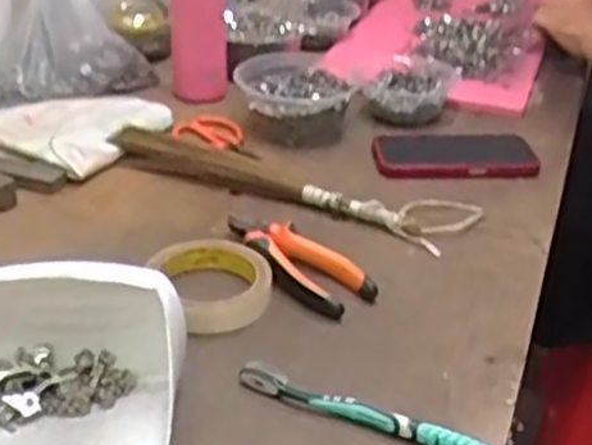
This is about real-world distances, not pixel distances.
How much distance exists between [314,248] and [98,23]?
1.502 ft

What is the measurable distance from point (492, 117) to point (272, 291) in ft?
1.537

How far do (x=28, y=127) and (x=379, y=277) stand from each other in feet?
1.334

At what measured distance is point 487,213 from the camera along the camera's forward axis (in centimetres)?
83.4

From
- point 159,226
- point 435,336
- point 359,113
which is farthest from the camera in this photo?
point 359,113

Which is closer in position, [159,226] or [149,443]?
[149,443]

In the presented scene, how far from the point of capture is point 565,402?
4.637ft

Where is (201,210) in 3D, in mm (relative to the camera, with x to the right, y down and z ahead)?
(-86, -11, 821)

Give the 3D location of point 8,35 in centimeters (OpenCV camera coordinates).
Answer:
(-32.1, -20.9, 100.6)

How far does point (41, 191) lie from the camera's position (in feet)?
2.753

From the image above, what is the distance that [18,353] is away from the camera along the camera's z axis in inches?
24.24

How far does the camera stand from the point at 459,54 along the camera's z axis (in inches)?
47.15

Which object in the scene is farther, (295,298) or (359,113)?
(359,113)

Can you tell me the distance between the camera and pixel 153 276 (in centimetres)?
56.8

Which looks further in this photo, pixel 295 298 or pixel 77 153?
pixel 77 153

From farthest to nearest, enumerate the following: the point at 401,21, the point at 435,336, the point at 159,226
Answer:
1. the point at 401,21
2. the point at 159,226
3. the point at 435,336

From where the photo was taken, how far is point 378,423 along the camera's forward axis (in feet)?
1.895

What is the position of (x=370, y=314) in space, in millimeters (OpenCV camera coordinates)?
(58, 71, 686)

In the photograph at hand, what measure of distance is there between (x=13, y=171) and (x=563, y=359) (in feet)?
2.953

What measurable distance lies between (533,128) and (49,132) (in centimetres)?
53.8

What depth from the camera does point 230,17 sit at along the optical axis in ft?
3.715

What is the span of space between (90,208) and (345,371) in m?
0.307

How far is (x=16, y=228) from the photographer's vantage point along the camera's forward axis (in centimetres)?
77.2
